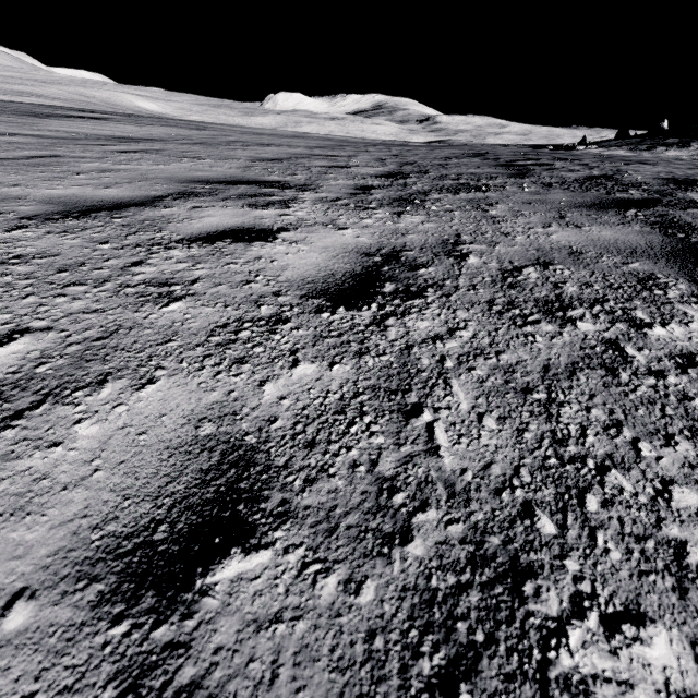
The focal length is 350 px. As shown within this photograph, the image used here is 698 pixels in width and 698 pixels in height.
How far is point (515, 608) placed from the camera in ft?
2.30

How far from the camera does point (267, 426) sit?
105 cm

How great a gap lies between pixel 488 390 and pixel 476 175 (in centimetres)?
546

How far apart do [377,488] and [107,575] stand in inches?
24.1

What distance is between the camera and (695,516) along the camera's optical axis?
855mm

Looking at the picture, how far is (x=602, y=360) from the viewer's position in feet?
4.51

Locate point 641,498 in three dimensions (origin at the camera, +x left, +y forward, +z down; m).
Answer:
(-0.75, 0.89, 0.38)

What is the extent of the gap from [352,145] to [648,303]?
11.2 m

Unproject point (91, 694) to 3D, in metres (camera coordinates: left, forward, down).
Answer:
(0.42, 0.57, 0.57)

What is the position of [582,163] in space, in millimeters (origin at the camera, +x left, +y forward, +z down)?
(-5017, 7484, -3988)

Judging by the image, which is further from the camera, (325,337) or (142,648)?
(325,337)

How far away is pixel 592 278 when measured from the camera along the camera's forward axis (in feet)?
6.61

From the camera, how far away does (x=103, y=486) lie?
86 cm

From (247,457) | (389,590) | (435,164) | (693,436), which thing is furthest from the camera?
(435,164)

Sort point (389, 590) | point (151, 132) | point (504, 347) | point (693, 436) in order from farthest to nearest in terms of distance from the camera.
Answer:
point (151, 132) → point (504, 347) → point (693, 436) → point (389, 590)

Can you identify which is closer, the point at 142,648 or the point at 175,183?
the point at 142,648

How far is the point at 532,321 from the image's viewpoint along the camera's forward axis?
1.62 m

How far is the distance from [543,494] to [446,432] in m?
0.29

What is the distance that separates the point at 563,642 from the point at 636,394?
2.98 feet

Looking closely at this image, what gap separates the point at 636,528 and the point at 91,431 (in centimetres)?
144

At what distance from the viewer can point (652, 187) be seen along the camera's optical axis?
15.0 ft

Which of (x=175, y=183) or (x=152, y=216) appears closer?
(x=152, y=216)

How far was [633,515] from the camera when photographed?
2.81 ft
